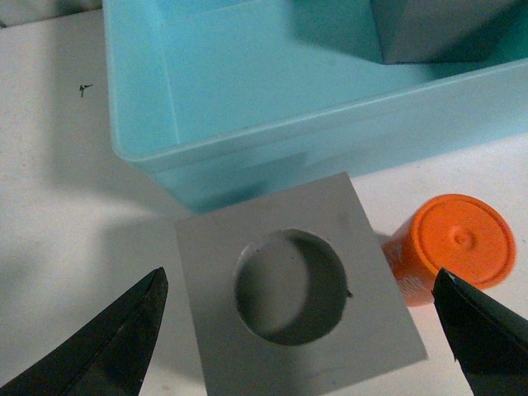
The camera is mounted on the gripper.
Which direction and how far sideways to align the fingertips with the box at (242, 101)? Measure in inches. left: 1.0 inches
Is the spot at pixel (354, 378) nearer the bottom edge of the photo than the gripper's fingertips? yes
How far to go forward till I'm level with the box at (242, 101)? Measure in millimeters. 213 millimeters
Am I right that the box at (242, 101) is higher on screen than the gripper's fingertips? yes
